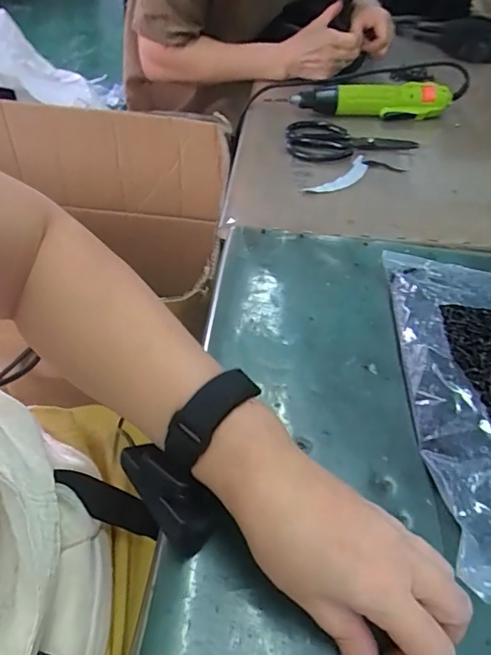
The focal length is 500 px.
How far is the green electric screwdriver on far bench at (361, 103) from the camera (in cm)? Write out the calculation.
Endpoints: (294, 95), (452, 102)
Real size: about 22.7 cm
Size in pixels = sqrt((452 - 294)^2 + (102 - 95)^2) = 158 px
Distance = focal length * real size / size in pixels = 500 * 22.7 / 158 = 71.8 cm
